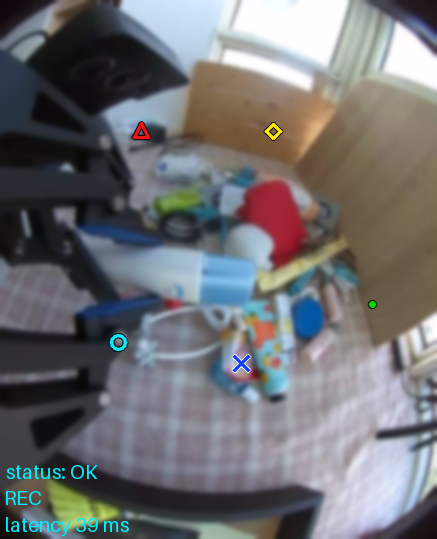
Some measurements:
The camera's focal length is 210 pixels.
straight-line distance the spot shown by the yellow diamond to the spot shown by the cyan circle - 65.4 cm
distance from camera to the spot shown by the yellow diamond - 50.2 cm
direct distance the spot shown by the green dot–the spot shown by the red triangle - 72.3 cm
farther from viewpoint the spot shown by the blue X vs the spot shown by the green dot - The spot shown by the green dot
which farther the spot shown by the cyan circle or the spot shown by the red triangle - The spot shown by the red triangle
